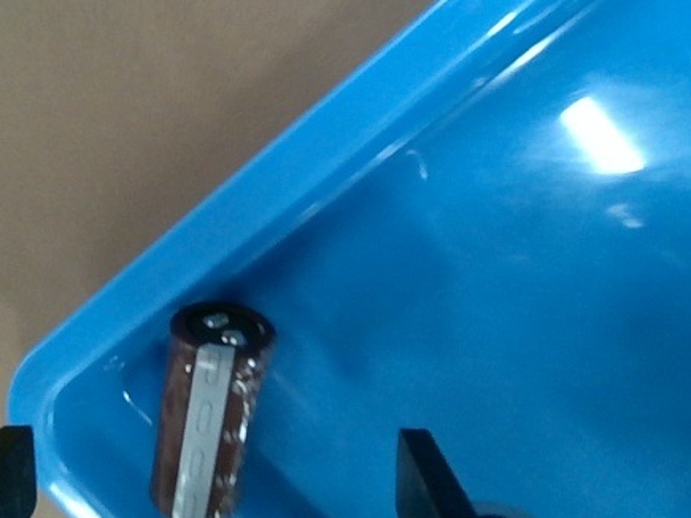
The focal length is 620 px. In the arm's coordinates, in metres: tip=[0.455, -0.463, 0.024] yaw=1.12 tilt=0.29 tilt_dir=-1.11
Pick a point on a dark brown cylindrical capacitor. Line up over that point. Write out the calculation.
Dark brown cylindrical capacitor: pixel (223, 342)
Where the gripper would land: (217, 456)
Gap right in the image: about 0.000 m
Gap up in the image: about 0.031 m
Image right, in the arm's axes = (cos(yaw), sin(yaw)) = (cos(1.12), sin(1.12)) = (0.436, 0.900)
Image up, in the arm's axes = (-sin(yaw), cos(yaw)) = (-0.900, 0.436)
Move = gap right * image right + gap up * image up = 0.000 * (0.436, 0.900) + 0.031 * (-0.900, 0.436) = (-0.028, 0.014) m
Goal = tip + move = (0.455, -0.463) + (-0.028, 0.014) = (0.427, -0.449) m
Distance to move = sqrt((-0.028)^2 + 0.014^2) = 0.031 m
Lined up to begin with (within 0.02 m)? 0.031 >= 0.02, so no
